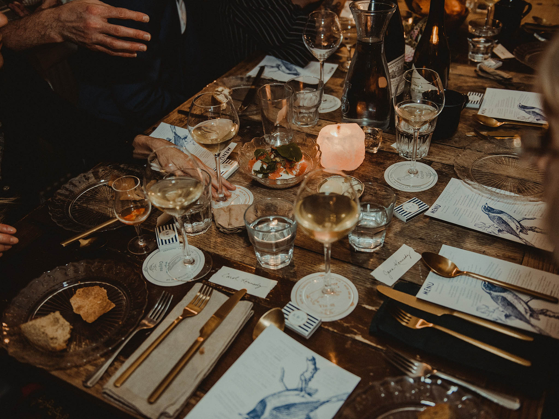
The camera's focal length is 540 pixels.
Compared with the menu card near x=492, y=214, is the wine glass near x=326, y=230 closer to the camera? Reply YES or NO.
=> YES
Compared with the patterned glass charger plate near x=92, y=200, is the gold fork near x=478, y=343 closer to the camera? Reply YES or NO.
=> YES
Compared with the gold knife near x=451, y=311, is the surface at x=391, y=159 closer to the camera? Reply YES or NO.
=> NO
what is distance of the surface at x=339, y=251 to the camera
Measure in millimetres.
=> 844 mm
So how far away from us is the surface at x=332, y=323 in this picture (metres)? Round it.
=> 0.73 m
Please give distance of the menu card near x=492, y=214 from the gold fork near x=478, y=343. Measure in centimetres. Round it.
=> 28 cm
